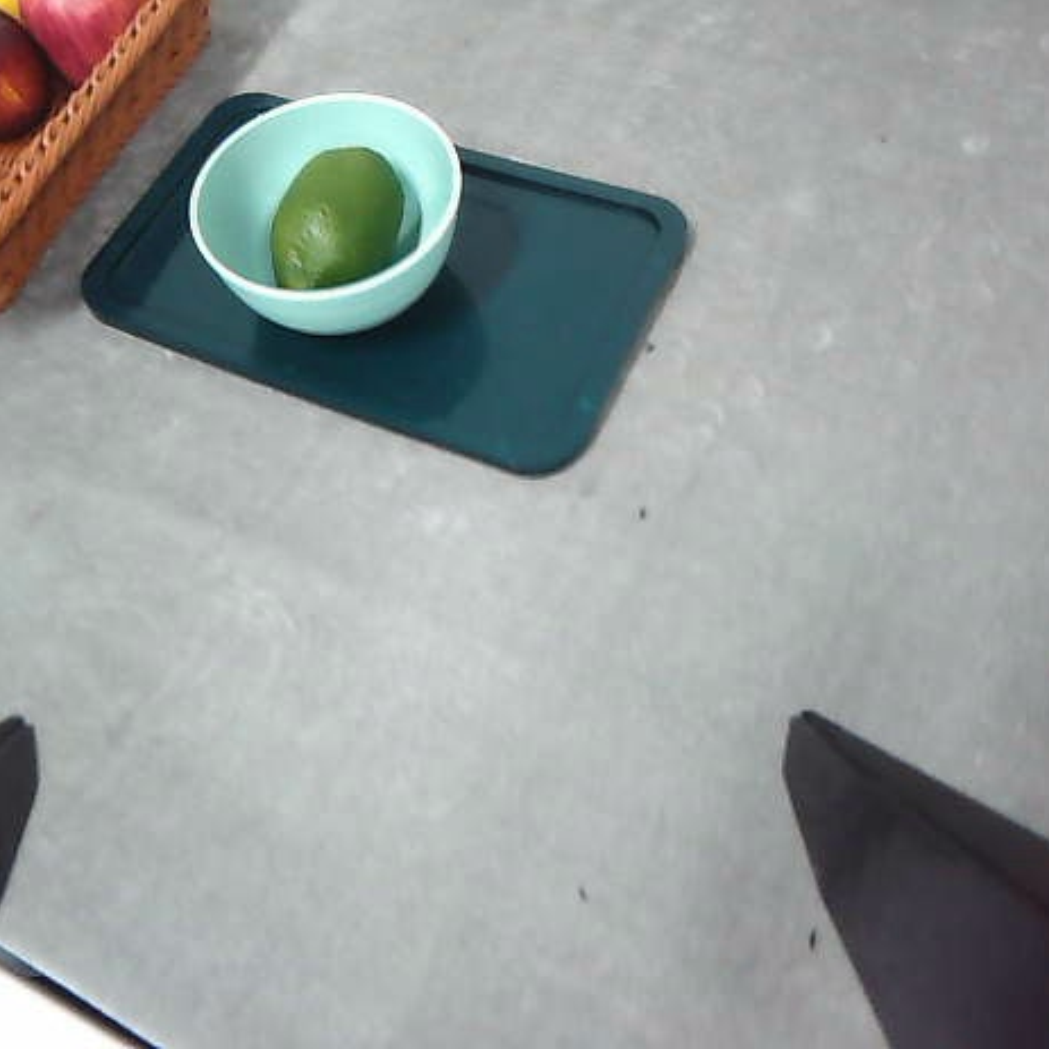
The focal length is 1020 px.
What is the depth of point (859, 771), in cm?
10.4
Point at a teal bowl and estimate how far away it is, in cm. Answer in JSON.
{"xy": [239, 189], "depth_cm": 46.4}
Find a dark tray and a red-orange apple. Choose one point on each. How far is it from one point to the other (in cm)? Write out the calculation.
Dark tray: at (574, 327), depth ≈ 45.9 cm
Red-orange apple: at (87, 7), depth ≈ 51.9 cm
Difference in the image plane ≈ 29.2 cm
Depth difference = 51.9 - 45.9 = 6.0 cm
Straight-line distance = √(difference in the image plane² + depth difference²) = √(29.2² + 6.0²) = 29.8 cm
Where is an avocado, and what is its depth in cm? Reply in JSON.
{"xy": [340, 216], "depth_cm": 44.2}
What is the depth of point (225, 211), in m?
0.456
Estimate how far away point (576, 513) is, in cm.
41.8
